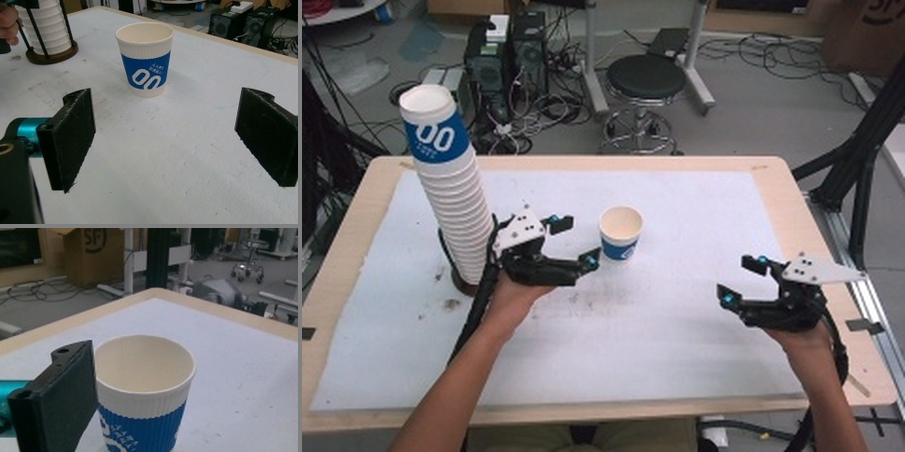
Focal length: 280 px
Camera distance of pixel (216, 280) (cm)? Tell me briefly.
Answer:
Looking through the camera, pixel (216, 280) is about 200.2 centimeters away.
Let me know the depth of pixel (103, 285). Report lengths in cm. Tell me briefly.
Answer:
The distance from the camera to pixel (103, 285) is 256.8 centimeters.
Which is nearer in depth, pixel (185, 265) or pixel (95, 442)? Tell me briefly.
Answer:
Weighing pixel (185, 265) against pixel (95, 442) for camera distance, the nearer is pixel (95, 442).
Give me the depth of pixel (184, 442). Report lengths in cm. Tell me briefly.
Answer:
Pixel (184, 442) is at a depth of 25.3 centimeters.
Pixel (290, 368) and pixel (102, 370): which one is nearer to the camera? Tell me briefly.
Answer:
Measured from the camera, the closer of pixel (290, 368) and pixel (102, 370) is pixel (102, 370).
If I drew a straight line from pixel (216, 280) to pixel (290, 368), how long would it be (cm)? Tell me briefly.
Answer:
The distance of pixel (216, 280) from pixel (290, 368) is about 172.0 centimeters.
